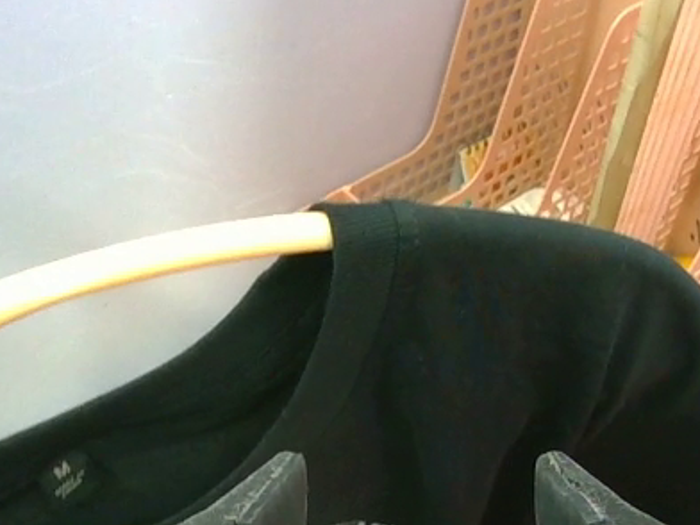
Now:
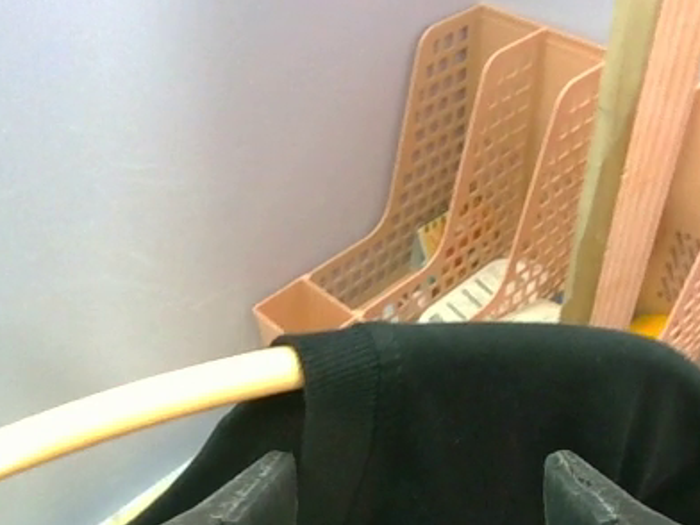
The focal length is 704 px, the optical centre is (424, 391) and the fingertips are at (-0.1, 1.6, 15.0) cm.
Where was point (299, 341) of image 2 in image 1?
[331, 209]
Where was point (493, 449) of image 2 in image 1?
[499, 328]
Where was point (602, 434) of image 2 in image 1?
[594, 328]
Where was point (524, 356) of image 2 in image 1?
[529, 244]
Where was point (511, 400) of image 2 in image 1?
[514, 284]
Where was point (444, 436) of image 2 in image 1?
[451, 308]
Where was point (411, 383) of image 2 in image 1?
[426, 256]
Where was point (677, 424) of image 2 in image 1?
[666, 330]
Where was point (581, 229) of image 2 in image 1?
[610, 151]
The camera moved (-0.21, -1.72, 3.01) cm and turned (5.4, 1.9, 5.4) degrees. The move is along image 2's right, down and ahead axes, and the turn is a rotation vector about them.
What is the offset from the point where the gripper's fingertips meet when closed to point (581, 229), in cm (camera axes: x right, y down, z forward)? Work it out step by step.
Same point in image 1: (610, 151)
Lens distortion: small, but the shift is too small to rely on once the turn is undone
Depth by eye ~ 29.0 cm
Right of the camera = (x - centre x) * depth / focal length = (581 - 424) * 29.0 / 704 = 6.5 cm
Down from the camera = (y - centre y) * depth / focal length = (229 - 391) * 29.0 / 704 = -6.7 cm
From the fingertips = (right, down, depth) - fingertips = (6.5, -6.7, 29.0) - (-0.1, 1.6, 15.0) = (6.6, -8.3, 14.0) cm
Would the fingertips close on that exact spot? no
